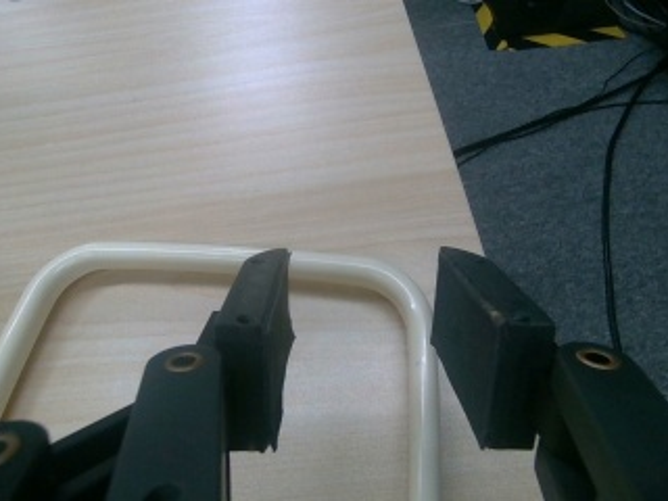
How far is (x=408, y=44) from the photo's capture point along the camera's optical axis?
25.0cm

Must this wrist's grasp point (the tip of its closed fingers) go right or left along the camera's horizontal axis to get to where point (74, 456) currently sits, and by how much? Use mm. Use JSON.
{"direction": "left", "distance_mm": 41}

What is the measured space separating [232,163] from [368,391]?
0.12m

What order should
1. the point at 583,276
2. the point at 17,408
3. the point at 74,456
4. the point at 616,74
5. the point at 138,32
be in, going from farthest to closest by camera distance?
the point at 616,74
the point at 583,276
the point at 138,32
the point at 17,408
the point at 74,456

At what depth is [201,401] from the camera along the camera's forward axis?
0.06 m

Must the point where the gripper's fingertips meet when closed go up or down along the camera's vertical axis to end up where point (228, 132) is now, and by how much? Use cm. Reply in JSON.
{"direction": "up", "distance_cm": 6.6}

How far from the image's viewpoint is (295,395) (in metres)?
0.16

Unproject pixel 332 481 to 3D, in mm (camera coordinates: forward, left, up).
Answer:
(147, 0, -75)

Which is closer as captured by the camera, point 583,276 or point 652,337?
point 652,337

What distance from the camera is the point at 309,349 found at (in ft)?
0.56

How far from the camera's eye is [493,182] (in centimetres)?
96.1

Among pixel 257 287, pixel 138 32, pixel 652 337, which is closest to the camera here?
pixel 257 287

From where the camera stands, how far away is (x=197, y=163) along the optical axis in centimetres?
21.8

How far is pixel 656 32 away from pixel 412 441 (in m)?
1.35

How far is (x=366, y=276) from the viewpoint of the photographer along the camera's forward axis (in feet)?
0.59

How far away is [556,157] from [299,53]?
0.88 m

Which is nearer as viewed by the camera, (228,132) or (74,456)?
(74,456)

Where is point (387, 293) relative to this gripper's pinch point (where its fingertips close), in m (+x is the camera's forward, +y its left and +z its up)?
(0.064, -0.015, -0.010)

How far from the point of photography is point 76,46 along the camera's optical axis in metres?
0.28

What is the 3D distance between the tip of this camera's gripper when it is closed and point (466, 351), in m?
0.04

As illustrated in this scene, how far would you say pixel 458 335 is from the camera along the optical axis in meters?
0.09

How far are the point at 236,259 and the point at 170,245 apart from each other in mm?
31

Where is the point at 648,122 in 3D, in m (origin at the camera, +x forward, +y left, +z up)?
(1.004, -0.686, 0.281)

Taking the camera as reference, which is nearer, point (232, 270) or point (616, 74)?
point (232, 270)

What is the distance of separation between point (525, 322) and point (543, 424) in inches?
0.65

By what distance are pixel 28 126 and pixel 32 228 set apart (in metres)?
0.07

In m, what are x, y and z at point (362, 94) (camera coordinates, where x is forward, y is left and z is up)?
(0.233, -0.014, 0.080)
